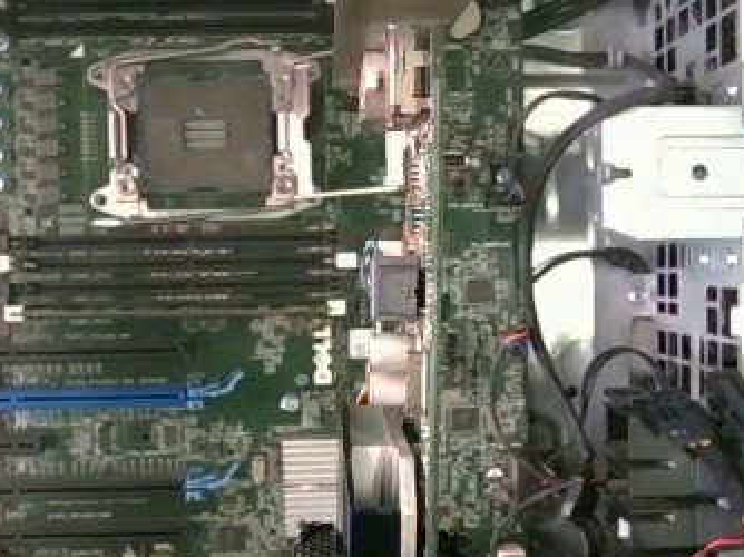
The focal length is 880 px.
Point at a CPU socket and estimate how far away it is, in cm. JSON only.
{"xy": [206, 121], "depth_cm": 38.9}
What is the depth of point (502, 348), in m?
0.39
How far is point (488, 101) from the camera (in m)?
0.40
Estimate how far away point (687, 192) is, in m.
0.32
